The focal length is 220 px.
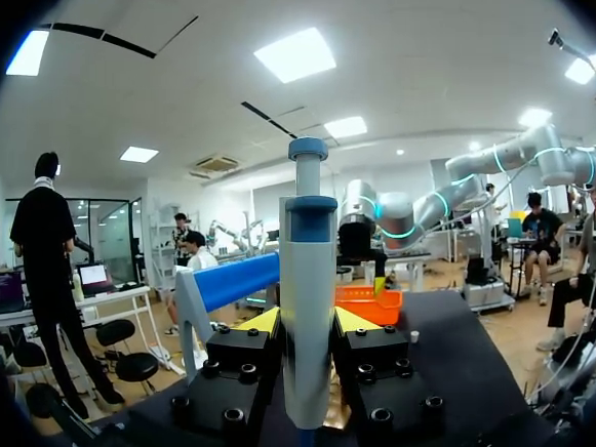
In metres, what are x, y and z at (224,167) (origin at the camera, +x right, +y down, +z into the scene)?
(-1.599, -1.209, 4.421)

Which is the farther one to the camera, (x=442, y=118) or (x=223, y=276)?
(x=442, y=118)

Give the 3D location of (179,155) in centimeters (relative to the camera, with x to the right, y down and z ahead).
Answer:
(-215.3, -123.6, 338.1)

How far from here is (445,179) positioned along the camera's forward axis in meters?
4.418

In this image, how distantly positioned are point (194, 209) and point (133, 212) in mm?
1750

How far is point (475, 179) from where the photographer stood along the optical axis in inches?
23.68

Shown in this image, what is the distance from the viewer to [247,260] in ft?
1.411

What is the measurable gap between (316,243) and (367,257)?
0.408 m

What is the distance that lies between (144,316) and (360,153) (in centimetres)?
496.9

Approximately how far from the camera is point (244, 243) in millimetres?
3116

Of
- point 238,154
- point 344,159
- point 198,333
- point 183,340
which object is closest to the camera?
point 198,333

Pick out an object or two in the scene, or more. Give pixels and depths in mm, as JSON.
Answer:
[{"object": "pipette", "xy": [309, 311], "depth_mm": 81}]

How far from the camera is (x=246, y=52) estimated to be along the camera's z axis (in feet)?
4.775

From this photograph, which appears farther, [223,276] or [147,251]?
[147,251]

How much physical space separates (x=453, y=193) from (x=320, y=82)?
2.053 meters

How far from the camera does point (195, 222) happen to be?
4968 millimetres

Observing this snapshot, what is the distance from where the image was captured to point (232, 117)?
256.8cm

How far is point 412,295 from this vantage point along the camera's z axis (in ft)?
2.552
